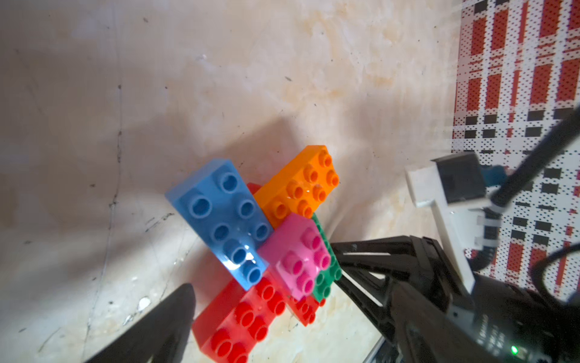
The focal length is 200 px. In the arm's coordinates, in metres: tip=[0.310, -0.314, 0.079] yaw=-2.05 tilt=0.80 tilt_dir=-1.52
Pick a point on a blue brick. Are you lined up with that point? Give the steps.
Blue brick: pixel (212, 199)
Going straight down, the gripper lands at: (279, 284)
Offset right in the image: about -0.025 m
Offset up in the image: about 0.041 m
Image right, in the arm's axes = (cos(yaw), sin(yaw)) = (cos(-2.05), sin(-2.05)) = (-0.461, -0.887)
Image up, in the arm's axes = (-sin(yaw), cos(yaw)) = (0.887, -0.461)
Move = offset right * image right + offset up * image up = -0.025 * (-0.461, -0.887) + 0.041 * (0.887, -0.461) = (0.048, 0.003) m
New position = tip + move = (0.310, -0.314) + (0.048, 0.003) = (0.358, -0.311) m
Length of the move = sqrt(0.048^2 + 0.003^2) = 0.048 m
Lined up (within 0.02 m)? 0.048 >= 0.02, so no
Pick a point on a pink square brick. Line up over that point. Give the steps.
Pink square brick: pixel (294, 251)
Going straight down, the gripper lands at: (279, 284)
Offset right in the image: about 0.008 m
Offset up in the image: about 0.014 m
Image right, in the arm's axes = (cos(yaw), sin(yaw)) = (cos(-2.05), sin(-2.05)) = (-0.461, -0.887)
Image up, in the arm's axes = (-sin(yaw), cos(yaw)) = (0.887, -0.461)
Move = offset right * image right + offset up * image up = 0.008 * (-0.461, -0.887) + 0.014 * (0.887, -0.461) = (0.009, -0.014) m
New position = tip + move = (0.310, -0.314) + (0.009, -0.014) = (0.319, -0.328) m
Length of the move = sqrt(0.009^2 + (-0.014)^2) = 0.017 m
Lined up already (within 0.02 m)? 0.017 < 0.02, so yes
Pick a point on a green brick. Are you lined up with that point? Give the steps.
Green brick: pixel (331, 275)
Going straight down, the gripper lands at: (279, 284)
Offset right in the image: about 0.065 m
Offset up in the image: about -0.027 m (measured parallel to the ground, though from here the point appears above the landing spot)
Image right, in the arm's axes = (cos(yaw), sin(yaw)) = (cos(-2.05), sin(-2.05)) = (-0.461, -0.887)
Image up, in the arm's axes = (-sin(yaw), cos(yaw)) = (0.887, -0.461)
Move = offset right * image right + offset up * image up = 0.065 * (-0.461, -0.887) + (-0.027) * (0.887, -0.461) = (-0.054, -0.045) m
New position = tip + move = (0.310, -0.314) + (-0.054, -0.045) = (0.256, -0.359) m
Length of the move = sqrt((-0.054)^2 + (-0.045)^2) = 0.070 m
Lined up (within 0.02 m)? 0.070 >= 0.02, so no
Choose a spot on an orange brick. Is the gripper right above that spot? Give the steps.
Orange brick: pixel (299, 188)
Going straight down, the gripper lands at: (279, 284)
Offset right in the image: about 0.028 m
Offset up in the image: about 0.042 m
Image right, in the arm's axes = (cos(yaw), sin(yaw)) = (cos(-2.05), sin(-2.05)) = (-0.461, -0.887)
Image up, in the arm's axes = (-sin(yaw), cos(yaw)) = (0.887, -0.461)
Move = offset right * image right + offset up * image up = 0.028 * (-0.461, -0.887) + 0.042 * (0.887, -0.461) = (0.024, -0.044) m
New position = tip + move = (0.310, -0.314) + (0.024, -0.044) = (0.334, -0.358) m
Length of the move = sqrt(0.024^2 + (-0.044)^2) = 0.050 m
Lined up (within 0.02 m)? 0.050 >= 0.02, so no
